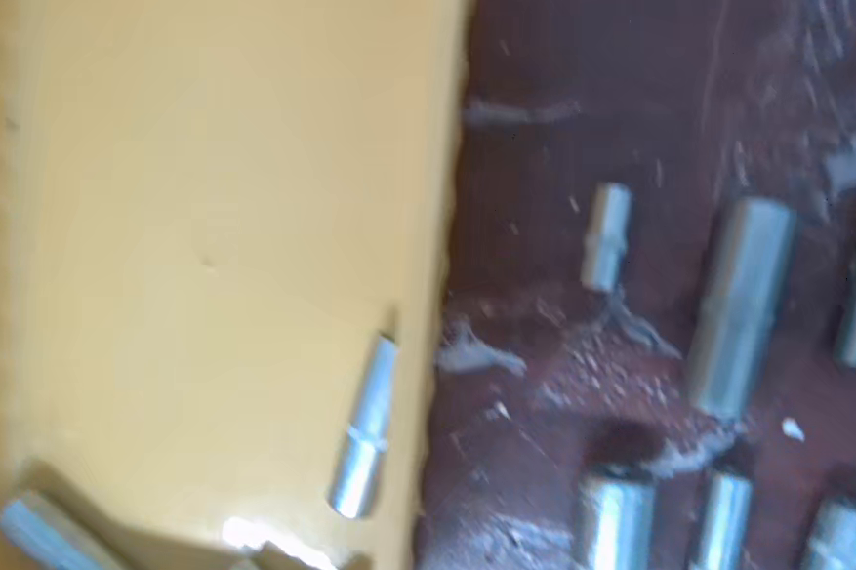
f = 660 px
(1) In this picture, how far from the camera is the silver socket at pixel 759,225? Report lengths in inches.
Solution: 6 inches
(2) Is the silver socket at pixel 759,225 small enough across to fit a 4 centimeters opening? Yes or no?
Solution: yes
